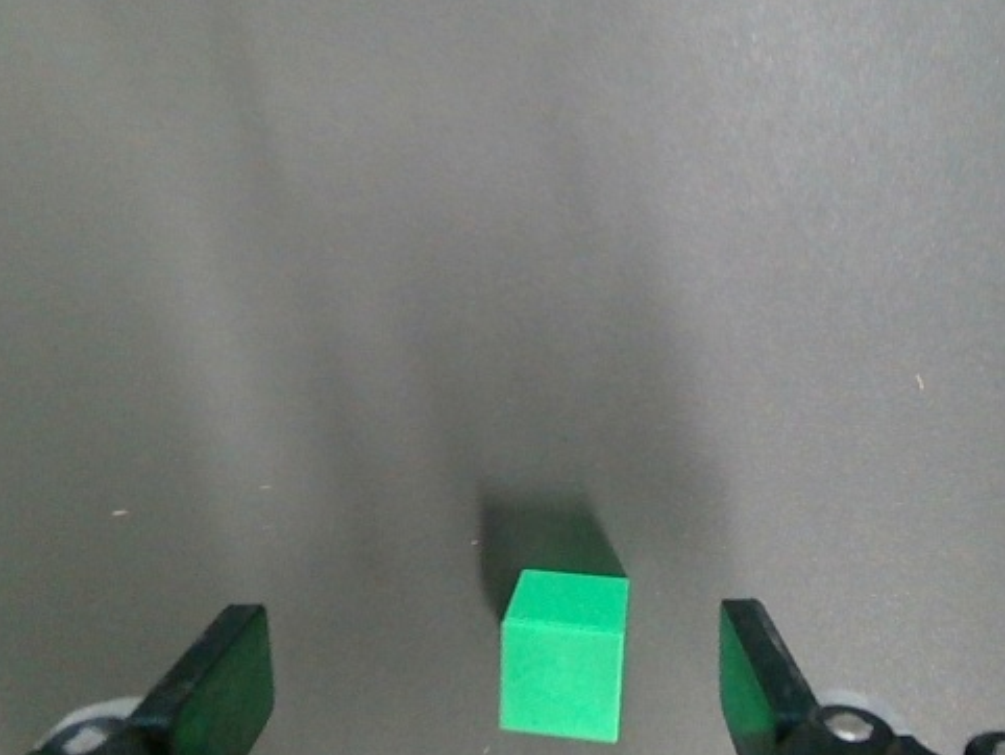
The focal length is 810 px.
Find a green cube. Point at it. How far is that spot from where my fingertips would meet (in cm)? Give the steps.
Where the fingertips would meet: pixel (497, 658), depth ~ 16.4 cm
Green cube: pixel (564, 635), depth ~ 22.8 cm
Ahead = object depth - fingertip depth = 22.8 - 16.4 = 6.4 cm
Right of the fingertips ~ 1.5 cm
Down from the fingertips ~ 1.8 cm
Straight-line distance = sqrt(ahead**2 + right**2 + down**2) = sqrt(6.4**2 + 1.5**2 + 1.8**2) = 6.8 cm
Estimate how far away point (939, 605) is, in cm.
24.7
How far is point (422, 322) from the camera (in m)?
0.252
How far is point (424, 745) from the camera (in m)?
0.278
